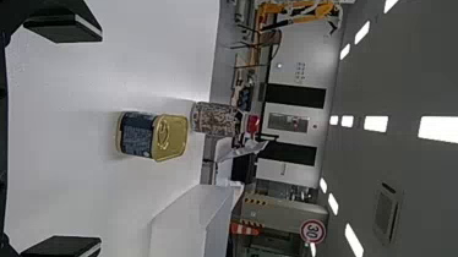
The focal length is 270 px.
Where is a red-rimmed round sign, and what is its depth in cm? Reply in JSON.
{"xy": [311, 228], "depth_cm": 474.3}
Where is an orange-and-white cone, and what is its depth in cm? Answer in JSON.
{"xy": [245, 229], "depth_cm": 465.7}
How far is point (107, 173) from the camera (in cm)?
29.7
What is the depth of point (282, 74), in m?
8.222
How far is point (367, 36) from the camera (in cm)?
594.8
